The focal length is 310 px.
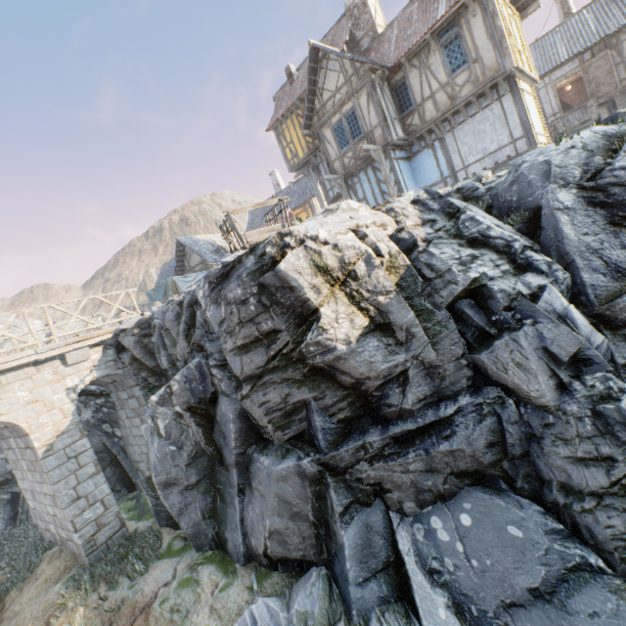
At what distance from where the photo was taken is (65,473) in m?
8.80

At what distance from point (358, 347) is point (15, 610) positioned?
12.1 meters

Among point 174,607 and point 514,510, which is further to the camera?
point 174,607

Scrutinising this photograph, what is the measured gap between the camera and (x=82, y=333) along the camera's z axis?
2958cm

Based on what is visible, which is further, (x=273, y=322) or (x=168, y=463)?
(x=168, y=463)

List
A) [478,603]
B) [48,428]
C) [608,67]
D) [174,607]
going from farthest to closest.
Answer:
[608,67] > [48,428] > [174,607] > [478,603]

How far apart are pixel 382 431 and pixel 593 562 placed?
3.49 metres

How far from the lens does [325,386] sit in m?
6.54

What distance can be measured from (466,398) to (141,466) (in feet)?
41.1

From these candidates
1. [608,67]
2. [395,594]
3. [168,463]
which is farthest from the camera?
[608,67]

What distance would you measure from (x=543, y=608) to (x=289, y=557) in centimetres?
459

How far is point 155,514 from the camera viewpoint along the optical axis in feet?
32.1

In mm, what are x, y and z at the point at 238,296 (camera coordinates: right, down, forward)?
(-1604, -346, 6711)

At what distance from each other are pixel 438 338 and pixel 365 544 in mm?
4213

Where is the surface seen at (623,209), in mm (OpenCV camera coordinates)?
(6682, -2220, 6734)

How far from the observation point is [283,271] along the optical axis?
20.1 feet

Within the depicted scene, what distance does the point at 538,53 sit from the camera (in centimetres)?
1950

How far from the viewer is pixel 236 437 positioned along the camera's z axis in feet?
23.8

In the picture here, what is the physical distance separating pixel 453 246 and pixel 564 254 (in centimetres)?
244

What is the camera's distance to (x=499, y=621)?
4.96 m

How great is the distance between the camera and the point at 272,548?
268 inches

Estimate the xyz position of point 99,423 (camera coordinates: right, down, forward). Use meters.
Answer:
(-8.59, 4.42, 12.59)

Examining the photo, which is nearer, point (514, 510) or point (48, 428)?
point (514, 510)
